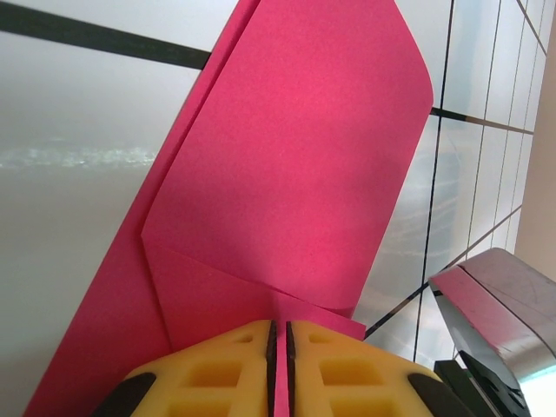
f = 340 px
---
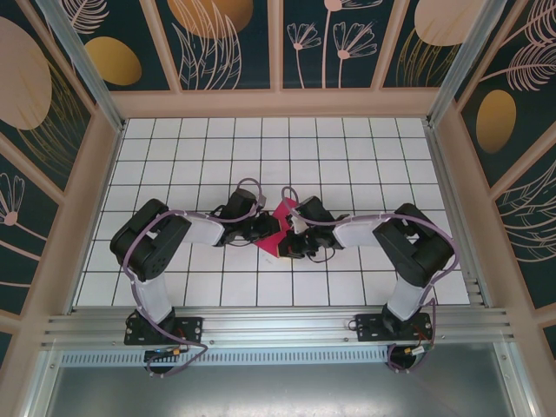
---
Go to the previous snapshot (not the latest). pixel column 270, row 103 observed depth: 0.087 meters.
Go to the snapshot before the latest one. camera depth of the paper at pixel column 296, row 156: 0.098 meters.
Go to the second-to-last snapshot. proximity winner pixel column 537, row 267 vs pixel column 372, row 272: Pixel column 372, row 272.
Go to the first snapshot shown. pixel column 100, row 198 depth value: 0.061 meters.
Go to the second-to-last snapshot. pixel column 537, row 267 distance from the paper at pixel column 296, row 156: 0.602 meters.
